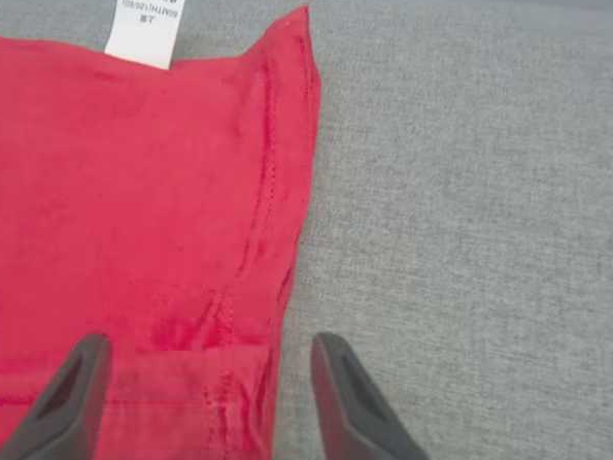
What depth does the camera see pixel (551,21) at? 8.8 inches
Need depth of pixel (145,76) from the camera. 7.4 inches
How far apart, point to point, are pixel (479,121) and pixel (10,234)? 6.3 inches
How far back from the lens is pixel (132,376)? 4.9 inches
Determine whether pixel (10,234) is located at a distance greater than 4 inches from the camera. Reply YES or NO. YES
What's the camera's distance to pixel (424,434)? 5.1 inches
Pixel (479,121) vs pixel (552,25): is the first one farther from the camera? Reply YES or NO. NO
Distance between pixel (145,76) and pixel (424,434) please 6.0 inches
